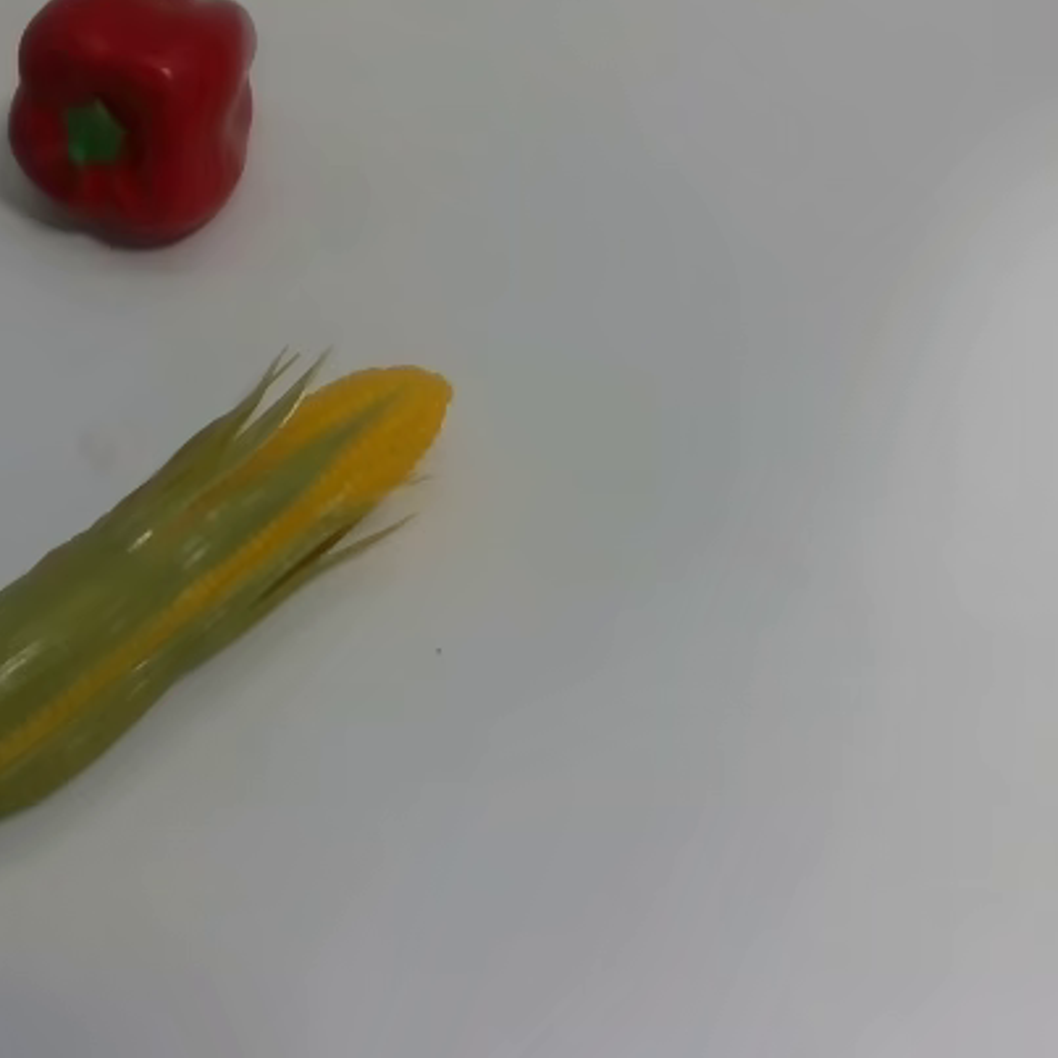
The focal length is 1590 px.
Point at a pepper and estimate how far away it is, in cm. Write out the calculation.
Position in the image: (132, 103)
Endpoints: (18, 92), (251, 125)
Span in the image = √((251 − 18)² + (125 − 92)²) = 235 px
Actual span ≈ 7.5 cm
Distance from the camera = focal length × actual span / span in the image = 1590 × 7.5 / 235 = 50.7 cm
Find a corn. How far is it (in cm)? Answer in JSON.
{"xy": [158, 602], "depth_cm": 41.1}
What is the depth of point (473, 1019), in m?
0.38
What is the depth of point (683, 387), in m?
0.51
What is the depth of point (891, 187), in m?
0.57
